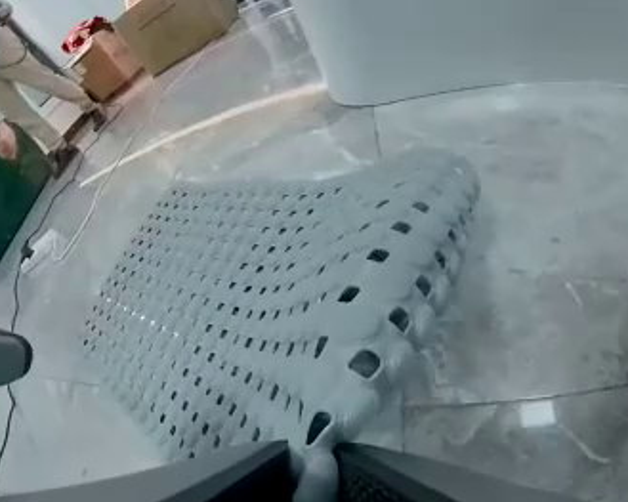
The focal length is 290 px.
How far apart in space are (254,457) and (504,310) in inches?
8.70

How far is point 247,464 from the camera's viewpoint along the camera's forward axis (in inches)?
2.63

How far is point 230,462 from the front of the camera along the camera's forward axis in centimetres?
6.7

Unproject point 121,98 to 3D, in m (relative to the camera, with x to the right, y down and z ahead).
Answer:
(-1.439, -1.218, 1.892)

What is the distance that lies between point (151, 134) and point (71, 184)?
0.594 m

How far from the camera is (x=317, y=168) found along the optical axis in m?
0.392

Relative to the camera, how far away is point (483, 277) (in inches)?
8.99

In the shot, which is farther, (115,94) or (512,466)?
(115,94)

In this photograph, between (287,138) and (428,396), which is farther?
(287,138)

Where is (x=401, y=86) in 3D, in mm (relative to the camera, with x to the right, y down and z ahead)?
(129, -248, 406)

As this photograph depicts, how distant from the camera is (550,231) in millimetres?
228

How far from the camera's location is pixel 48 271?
63.3 centimetres

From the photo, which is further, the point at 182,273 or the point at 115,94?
the point at 115,94

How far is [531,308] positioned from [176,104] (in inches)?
44.59

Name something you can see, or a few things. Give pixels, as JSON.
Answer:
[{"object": "mat", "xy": [256, 285]}]

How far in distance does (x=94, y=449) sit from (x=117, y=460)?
0.058 meters

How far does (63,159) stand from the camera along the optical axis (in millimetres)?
1308

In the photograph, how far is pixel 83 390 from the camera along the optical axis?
328 mm
